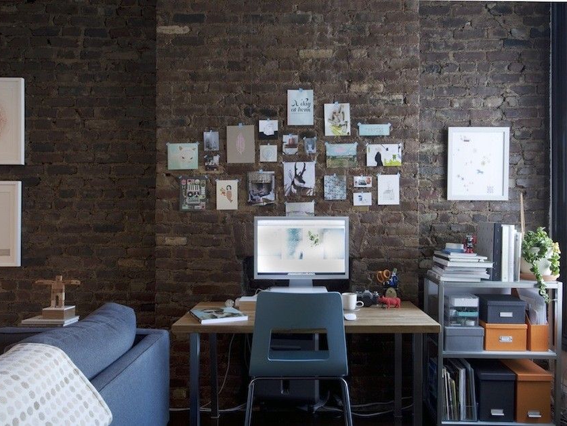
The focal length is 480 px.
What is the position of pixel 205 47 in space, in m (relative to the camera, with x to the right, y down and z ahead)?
(-0.49, -1.03, 2.98)

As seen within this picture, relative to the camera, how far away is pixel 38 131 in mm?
3243

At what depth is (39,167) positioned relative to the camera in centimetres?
324

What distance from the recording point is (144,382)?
1.78 metres

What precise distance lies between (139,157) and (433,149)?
198cm

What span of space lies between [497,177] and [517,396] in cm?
134

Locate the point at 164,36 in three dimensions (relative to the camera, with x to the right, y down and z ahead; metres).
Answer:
(-0.75, -1.10, 2.97)

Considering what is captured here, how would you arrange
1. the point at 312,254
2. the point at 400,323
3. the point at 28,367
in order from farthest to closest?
the point at 312,254
the point at 400,323
the point at 28,367

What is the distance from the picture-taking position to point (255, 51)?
298cm

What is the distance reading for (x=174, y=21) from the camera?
2.98 meters

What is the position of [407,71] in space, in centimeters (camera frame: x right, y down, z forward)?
(77, -88, 296)

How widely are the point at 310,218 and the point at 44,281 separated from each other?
1.44m

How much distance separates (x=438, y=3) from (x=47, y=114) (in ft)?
8.99

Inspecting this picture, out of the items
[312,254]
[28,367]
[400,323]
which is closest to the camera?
[28,367]

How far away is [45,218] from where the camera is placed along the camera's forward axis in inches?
128

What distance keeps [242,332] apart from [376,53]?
1.87m

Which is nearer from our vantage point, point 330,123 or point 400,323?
point 400,323

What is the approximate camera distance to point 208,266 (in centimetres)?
299

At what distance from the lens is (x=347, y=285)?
3.06 metres

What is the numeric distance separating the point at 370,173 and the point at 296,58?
0.86 meters

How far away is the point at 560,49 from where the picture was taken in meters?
2.98

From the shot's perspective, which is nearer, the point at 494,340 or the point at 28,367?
the point at 28,367
